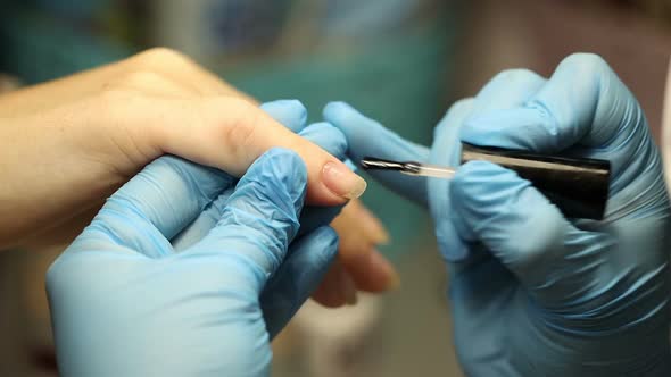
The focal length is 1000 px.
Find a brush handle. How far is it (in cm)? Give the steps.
Position in the image: (555, 177)
Edges: (462, 144), (607, 197)
Size in pixels = √((607 - 462)² + (197 - 144)²) = 154 px
Real size ≈ 4.2 cm
Distance = focal length · real size / size in pixels = 1000 · 4.2 / 154 = 27.3 cm
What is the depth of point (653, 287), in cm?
28.5
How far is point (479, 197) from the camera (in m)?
0.272
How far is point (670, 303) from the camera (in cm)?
29.3
